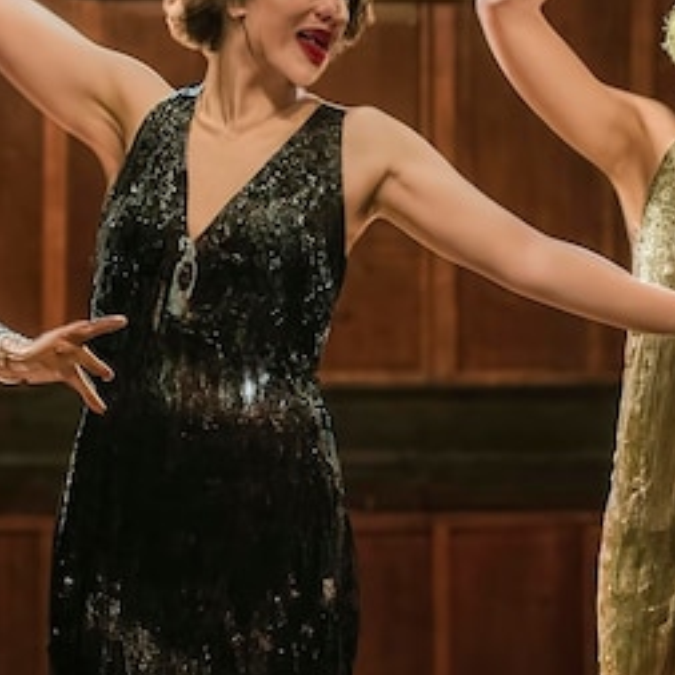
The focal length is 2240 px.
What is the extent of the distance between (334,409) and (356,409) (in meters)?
0.08

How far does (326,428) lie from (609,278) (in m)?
0.38

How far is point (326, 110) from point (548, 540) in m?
2.83

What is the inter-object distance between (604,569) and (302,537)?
26.6 inches

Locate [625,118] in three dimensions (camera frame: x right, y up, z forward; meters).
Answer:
(0.41, 0.31, 3.20)

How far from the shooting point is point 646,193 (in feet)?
10.6

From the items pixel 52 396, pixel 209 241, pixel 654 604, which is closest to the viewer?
pixel 209 241

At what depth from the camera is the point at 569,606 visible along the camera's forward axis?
546 cm

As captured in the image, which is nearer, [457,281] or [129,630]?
[129,630]

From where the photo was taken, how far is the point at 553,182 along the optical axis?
5.45 meters

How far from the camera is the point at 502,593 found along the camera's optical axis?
5441mm

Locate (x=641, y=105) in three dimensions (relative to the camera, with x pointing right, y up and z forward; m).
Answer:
(0.43, 0.33, 3.23)

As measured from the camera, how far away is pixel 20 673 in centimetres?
537

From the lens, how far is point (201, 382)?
8.64 feet

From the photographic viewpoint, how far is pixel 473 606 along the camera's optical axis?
214 inches

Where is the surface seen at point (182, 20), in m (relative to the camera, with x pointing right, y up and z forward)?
(-0.19, 0.39, 2.78)

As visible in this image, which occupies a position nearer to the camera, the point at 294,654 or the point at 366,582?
the point at 294,654

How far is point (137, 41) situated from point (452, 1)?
2.50ft

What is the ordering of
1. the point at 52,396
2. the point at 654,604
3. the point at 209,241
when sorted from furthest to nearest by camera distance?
the point at 52,396, the point at 654,604, the point at 209,241

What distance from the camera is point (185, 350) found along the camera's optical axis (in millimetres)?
2636

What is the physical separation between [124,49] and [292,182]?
2.75m

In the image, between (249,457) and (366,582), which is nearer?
(249,457)

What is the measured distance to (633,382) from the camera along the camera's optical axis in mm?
3174
